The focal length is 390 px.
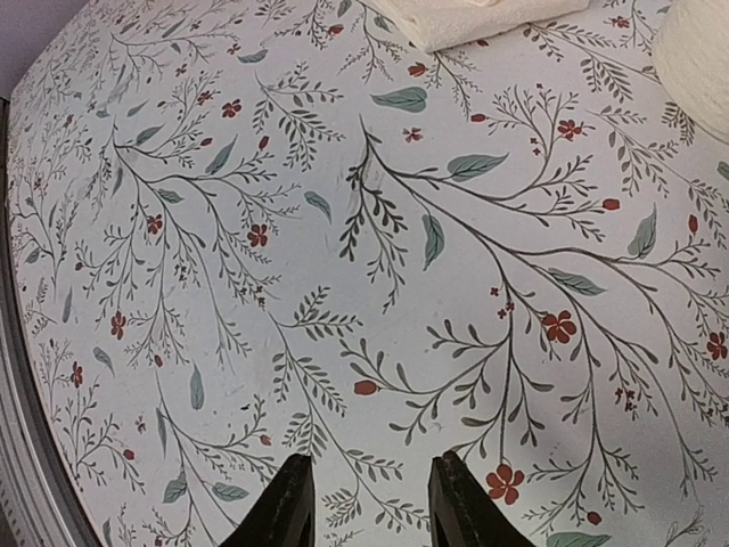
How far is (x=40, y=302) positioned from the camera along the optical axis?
26.0 cm

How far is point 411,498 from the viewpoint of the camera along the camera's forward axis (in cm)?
15.7

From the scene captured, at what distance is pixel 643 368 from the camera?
14.5 cm

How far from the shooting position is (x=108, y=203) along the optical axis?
0.259m

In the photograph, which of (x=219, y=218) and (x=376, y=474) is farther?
(x=219, y=218)

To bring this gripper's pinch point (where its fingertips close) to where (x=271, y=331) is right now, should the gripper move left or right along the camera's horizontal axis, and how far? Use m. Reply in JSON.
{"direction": "left", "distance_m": 0.050}

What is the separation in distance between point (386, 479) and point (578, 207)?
0.159m

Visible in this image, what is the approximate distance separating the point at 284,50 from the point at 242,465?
0.272 meters

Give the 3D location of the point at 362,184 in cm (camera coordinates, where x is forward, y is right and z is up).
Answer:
(20.3, -0.2, 4.6)

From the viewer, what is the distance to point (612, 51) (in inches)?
7.29

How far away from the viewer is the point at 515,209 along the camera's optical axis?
0.587 feet

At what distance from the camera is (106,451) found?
0.205 metres

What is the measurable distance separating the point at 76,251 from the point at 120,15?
352 mm

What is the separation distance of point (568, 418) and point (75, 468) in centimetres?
32.7

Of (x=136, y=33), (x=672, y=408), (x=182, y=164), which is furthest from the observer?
(x=136, y=33)

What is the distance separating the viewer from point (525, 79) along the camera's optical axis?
0.639ft

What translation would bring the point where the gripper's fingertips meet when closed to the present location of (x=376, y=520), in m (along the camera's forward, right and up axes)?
(0.065, 0.003, -0.066)

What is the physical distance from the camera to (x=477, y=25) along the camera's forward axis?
194 millimetres

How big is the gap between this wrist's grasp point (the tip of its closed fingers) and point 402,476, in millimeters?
81

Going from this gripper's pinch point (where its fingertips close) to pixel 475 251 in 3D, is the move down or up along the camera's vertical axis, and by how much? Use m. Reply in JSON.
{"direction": "up", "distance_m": 0.061}

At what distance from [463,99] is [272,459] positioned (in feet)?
0.721

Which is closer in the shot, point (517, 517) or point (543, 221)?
point (517, 517)

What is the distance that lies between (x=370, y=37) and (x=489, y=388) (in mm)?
227

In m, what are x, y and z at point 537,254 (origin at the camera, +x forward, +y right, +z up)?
(0.171, 0.080, 0.007)

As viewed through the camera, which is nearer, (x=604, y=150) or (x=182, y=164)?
(x=604, y=150)

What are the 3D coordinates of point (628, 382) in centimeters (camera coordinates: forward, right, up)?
(14.5, 12.0, -5.1)

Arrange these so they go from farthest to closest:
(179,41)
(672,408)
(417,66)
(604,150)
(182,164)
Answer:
(179,41) > (182,164) > (417,66) > (604,150) > (672,408)
